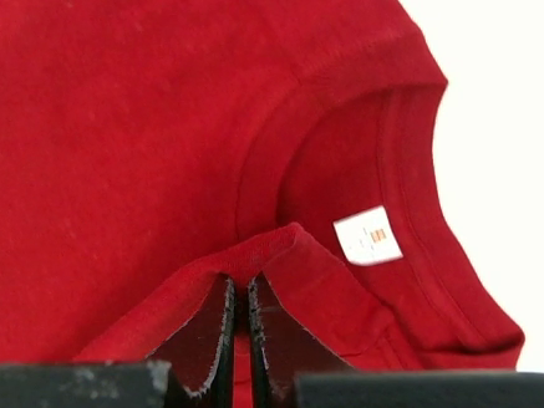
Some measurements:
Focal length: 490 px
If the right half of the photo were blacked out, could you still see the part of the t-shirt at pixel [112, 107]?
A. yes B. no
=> A
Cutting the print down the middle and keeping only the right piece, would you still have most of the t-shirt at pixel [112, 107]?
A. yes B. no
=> B
